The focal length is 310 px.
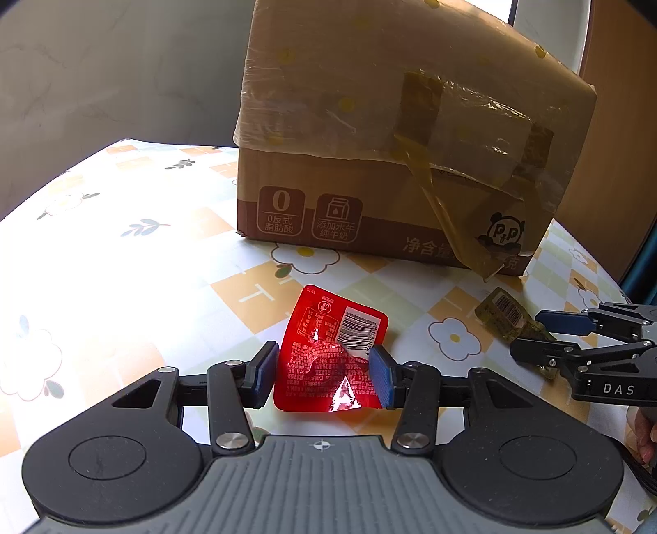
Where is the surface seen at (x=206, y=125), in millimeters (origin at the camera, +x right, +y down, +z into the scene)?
(-473, -611, 1048)

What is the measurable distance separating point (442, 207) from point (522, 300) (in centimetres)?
16.0

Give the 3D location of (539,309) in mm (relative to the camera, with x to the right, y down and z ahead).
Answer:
(227, 33, 267)

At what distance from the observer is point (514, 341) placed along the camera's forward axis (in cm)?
20.1

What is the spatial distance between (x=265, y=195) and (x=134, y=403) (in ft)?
0.577

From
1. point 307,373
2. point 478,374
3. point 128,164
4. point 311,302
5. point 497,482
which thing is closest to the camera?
point 497,482

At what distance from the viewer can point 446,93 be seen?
15.8 centimetres

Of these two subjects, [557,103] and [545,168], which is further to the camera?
[545,168]

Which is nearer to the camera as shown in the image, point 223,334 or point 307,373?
point 307,373

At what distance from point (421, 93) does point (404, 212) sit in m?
0.098

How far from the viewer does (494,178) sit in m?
0.198

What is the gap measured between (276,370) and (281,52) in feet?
0.580

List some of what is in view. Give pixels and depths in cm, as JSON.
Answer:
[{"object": "large taped cardboard box", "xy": [389, 143], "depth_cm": 18.2}, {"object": "flowered tablecloth", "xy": [123, 254], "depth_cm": 21.1}, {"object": "red snack packet", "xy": [328, 357], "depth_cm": 14.0}]

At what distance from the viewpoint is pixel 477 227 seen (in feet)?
0.740

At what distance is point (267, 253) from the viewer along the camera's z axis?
24.5 centimetres

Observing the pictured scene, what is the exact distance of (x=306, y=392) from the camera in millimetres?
133

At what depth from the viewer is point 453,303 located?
244mm

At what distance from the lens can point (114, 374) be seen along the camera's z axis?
0.137 metres
